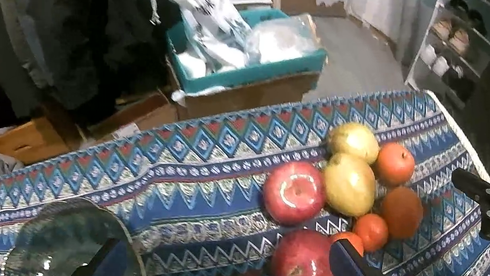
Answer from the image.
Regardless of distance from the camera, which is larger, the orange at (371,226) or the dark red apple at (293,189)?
The dark red apple
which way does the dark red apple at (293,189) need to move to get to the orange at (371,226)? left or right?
Right
